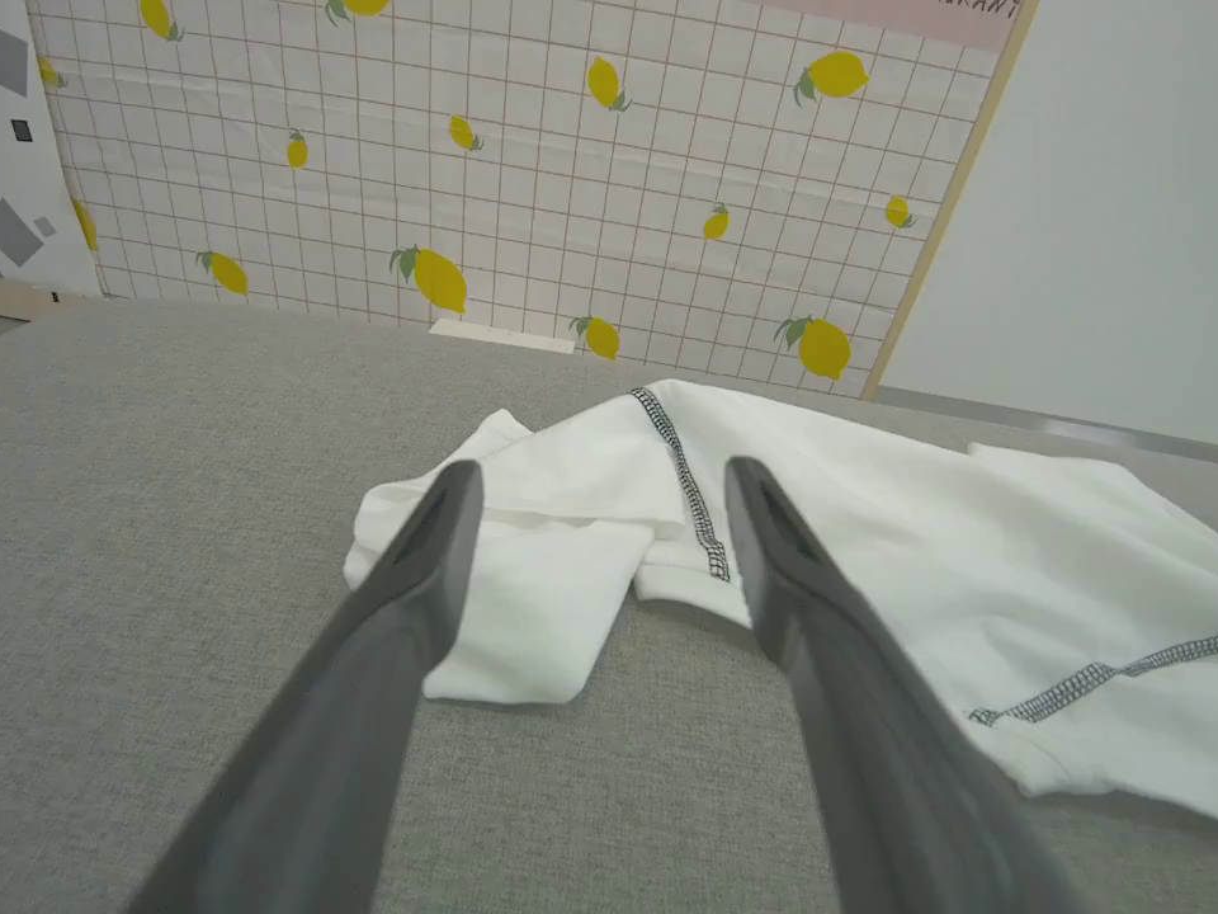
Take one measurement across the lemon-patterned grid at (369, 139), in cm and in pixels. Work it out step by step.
Physical size ~ 125.1 cm
Edges: (50, 95), (933, 217)
Size in pixels = sqrt((933 - 50)**2 + (217 - 95)**2) = 891 px
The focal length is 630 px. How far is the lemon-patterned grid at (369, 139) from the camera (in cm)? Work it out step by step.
Distance = focal length * physical size / size in pixels = 630 * 125.1 / 891 = 88.5 cm
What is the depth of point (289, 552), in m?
0.259
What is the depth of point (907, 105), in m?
0.769
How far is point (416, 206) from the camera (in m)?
0.909
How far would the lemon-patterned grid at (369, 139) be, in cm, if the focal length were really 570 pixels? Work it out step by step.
Distance = focal length * physical size / size in pixels = 570 * 125.1 / 891 = 80.0 cm
